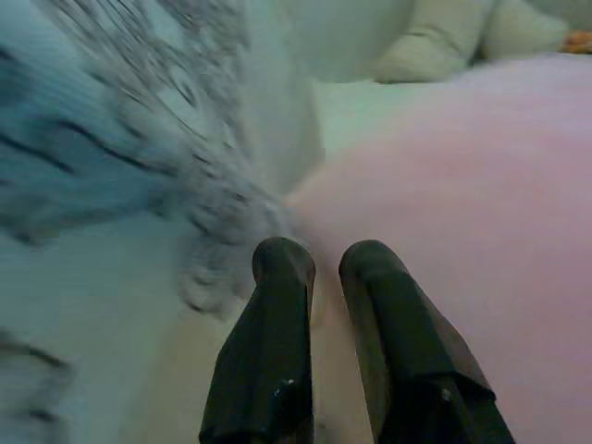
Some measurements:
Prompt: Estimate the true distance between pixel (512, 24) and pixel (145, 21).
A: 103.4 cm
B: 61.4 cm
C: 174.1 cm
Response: A

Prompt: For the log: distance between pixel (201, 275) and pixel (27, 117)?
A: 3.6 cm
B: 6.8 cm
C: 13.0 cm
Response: B

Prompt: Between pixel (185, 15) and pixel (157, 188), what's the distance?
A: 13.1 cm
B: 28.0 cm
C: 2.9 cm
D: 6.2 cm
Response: A

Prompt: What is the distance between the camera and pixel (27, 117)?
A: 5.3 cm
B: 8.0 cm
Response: B

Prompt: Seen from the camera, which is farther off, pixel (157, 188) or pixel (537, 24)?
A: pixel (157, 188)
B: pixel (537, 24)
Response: B

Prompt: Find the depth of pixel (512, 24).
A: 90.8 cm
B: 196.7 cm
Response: A

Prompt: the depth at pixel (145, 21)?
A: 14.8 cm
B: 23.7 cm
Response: A

